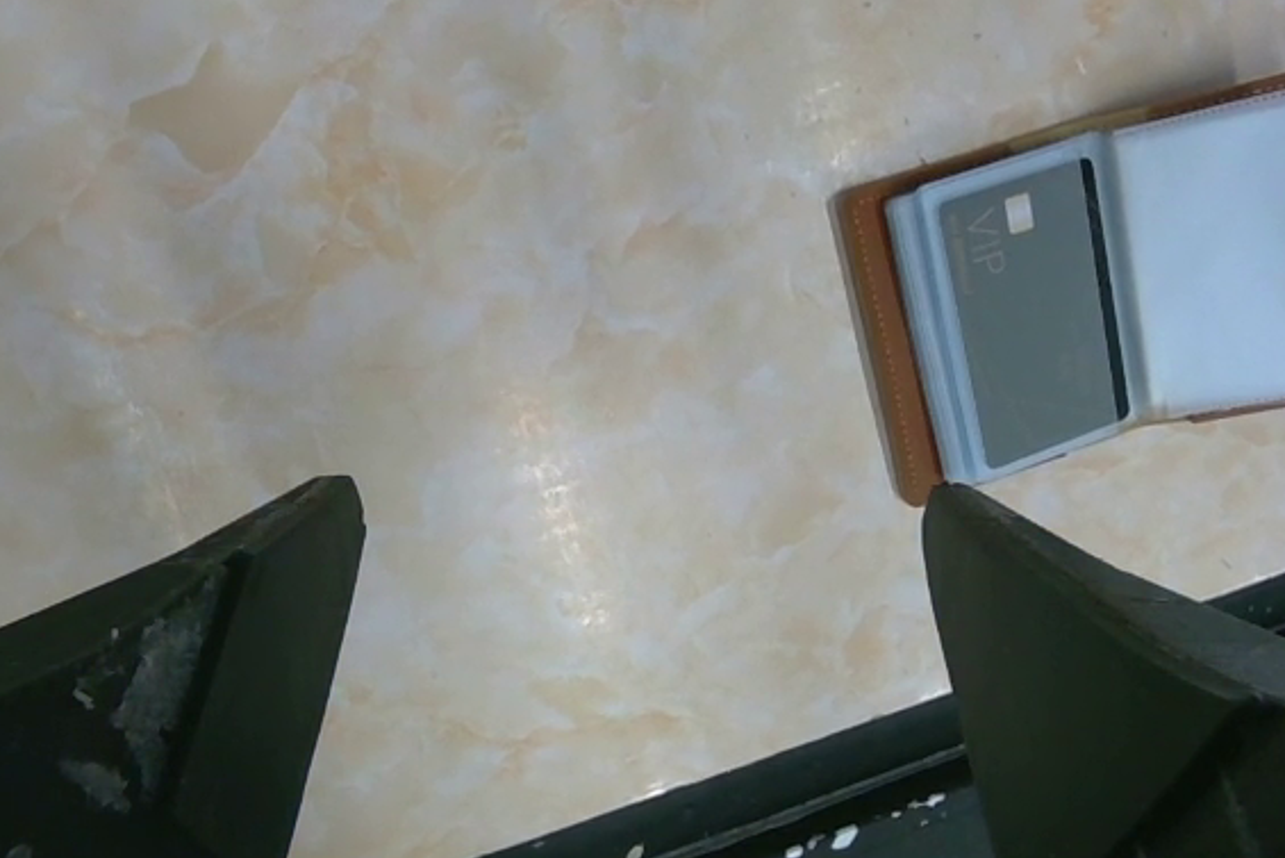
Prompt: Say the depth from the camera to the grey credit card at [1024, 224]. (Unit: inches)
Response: ~11.6 in.

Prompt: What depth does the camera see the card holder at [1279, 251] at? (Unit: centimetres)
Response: ~28.6 cm.

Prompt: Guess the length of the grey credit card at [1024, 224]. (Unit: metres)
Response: ~0.084 m.

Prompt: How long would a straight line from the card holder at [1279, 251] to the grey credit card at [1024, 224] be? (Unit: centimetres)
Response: ~7.4 cm.

